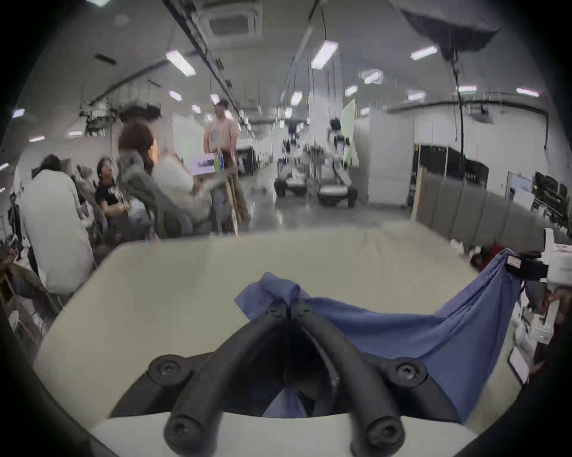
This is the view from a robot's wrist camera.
Under 470 inches from the camera, the point at (251,84)? (Y/N)
Y.
Under 10 inches from the camera, the point at (379,301)? (Y/N)
N.
Under 300 inches from the camera, the point at (299,148)? (Y/N)
Y.
